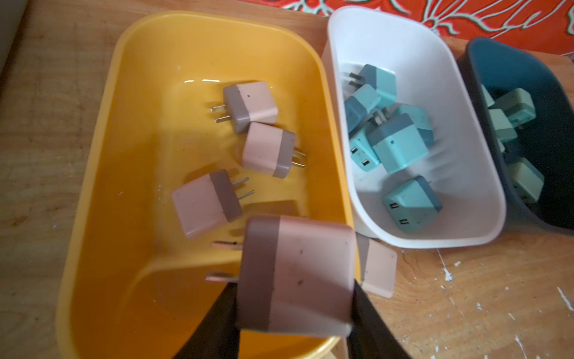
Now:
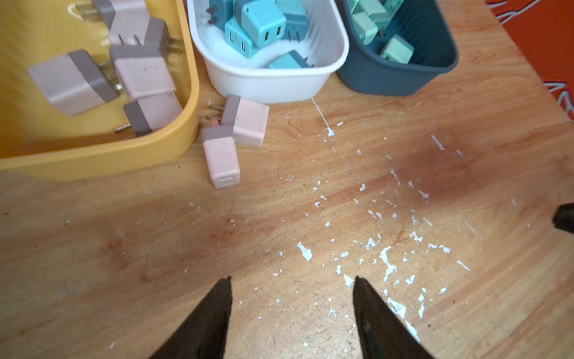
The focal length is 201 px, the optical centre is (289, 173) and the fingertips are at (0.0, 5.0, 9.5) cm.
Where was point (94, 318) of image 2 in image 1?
out of view
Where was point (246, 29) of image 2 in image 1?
[379, 154]
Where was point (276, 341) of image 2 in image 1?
out of view
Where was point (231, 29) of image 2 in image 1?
[359, 146]
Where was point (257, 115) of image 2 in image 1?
[386, 266]
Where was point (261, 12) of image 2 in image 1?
[405, 145]
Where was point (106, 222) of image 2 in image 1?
out of view
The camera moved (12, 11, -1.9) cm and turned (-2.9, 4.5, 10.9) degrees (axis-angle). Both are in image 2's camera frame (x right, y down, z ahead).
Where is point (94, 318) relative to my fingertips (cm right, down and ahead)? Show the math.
Same point in image 1: out of view, so can't triangulate
Depth: about 15.3 cm
Right of the camera: about -14.9 cm
Down from the camera: about 10.3 cm
From the fingertips = (right, down, depth) - fingertips = (-14.9, 10.3, 15.3) - (0.0, 5.0, 9.5) = (-14.9, 5.3, 5.8) cm
Would the fingertips close on that exact spot? no
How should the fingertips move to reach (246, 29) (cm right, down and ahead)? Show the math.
Same point in image 1: (379, 154)
Lens distortion: small
Without the rotation = (379, 154) rotated by (2.9, -4.5, -10.9) degrees = (355, 130)
Shift in x = 355 - 246 = 109 px
Pixels from centre = 355 - 289 = 66 px
Depth = (focal length * move right - pixels from centre * move ahead) / shift = (201 * 12 - 66 * (-1.9)) / 109 = (2412 - (-125.4)) / 109 = 2537.4 / 109 = 23.3 cm
Right of the camera: about -5.1 cm
Down from the camera: about -15.6 cm
From the fingertips = (right, down, depth) - fingertips = (-5.1, -15.6, 23.3) - (0.0, 5.0, 9.5) = (-5.1, -20.6, 13.8) cm
Would the fingertips close on that exact spot? no
